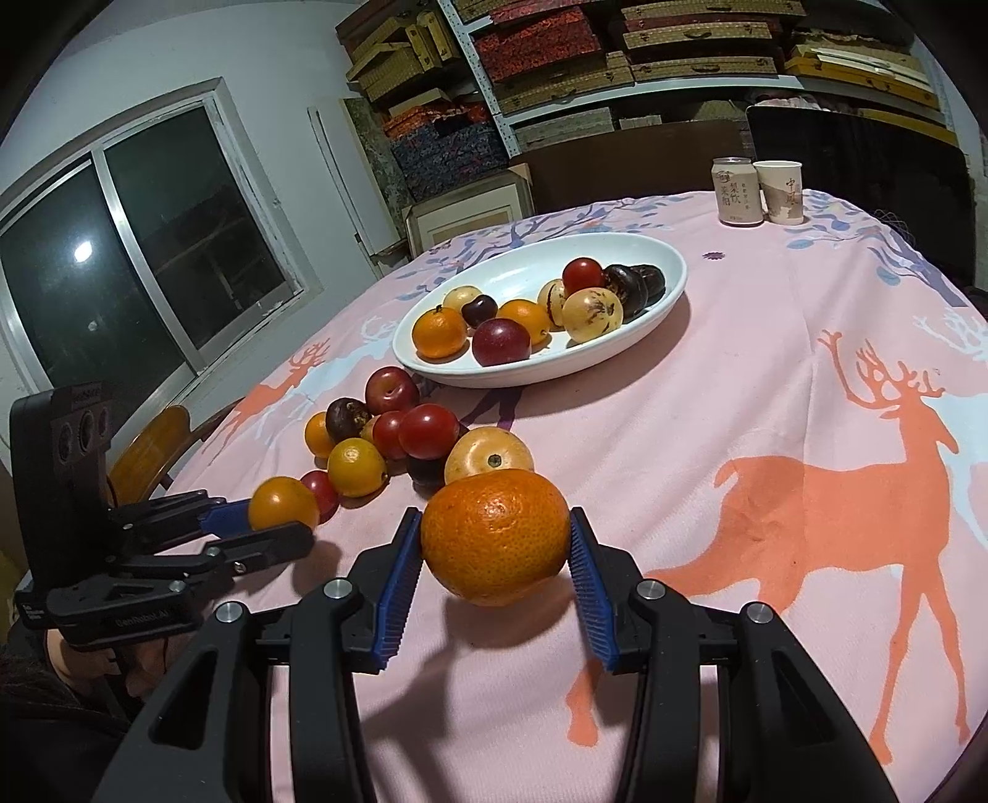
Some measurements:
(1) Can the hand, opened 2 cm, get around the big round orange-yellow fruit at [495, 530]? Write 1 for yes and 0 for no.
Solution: 0
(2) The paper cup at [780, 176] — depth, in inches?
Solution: 11.8 in
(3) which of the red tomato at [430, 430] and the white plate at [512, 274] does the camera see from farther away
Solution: the white plate
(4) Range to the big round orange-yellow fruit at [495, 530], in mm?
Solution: 98 mm
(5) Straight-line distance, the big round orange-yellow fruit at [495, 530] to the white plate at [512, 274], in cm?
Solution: 35.8 cm
